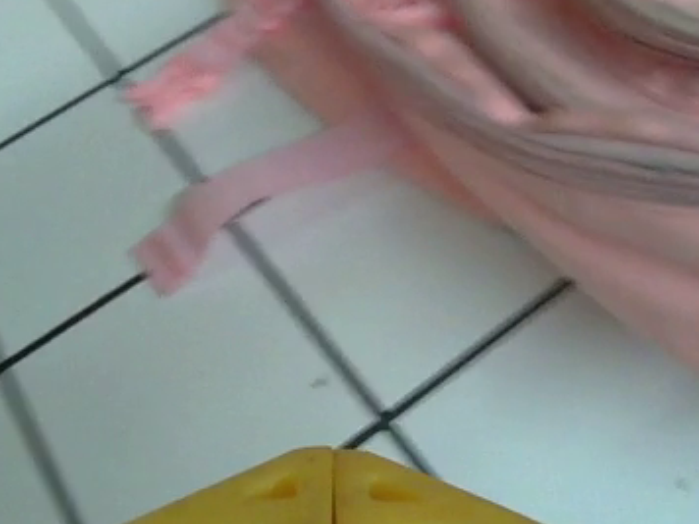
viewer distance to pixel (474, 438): 24.9 centimetres
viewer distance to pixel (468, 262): 28.0 centimetres
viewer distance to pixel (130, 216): 30.6 centimetres
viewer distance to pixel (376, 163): 30.4 centimetres
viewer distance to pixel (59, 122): 33.5 centimetres
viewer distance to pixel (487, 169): 23.7 centimetres
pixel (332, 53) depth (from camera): 32.4 centimetres
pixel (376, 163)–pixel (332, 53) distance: 5.6 centimetres
